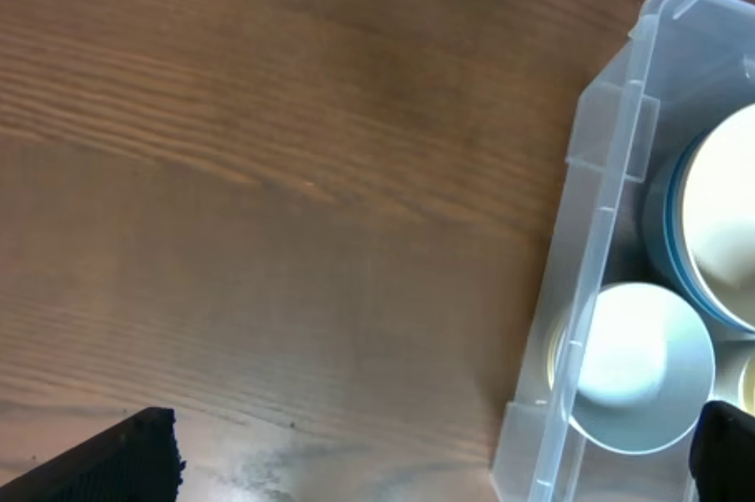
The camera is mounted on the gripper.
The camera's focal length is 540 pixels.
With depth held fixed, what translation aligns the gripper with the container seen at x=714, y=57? 213 millimeters right, 21 millimeters up.
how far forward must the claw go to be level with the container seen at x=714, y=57 341 millimeters.
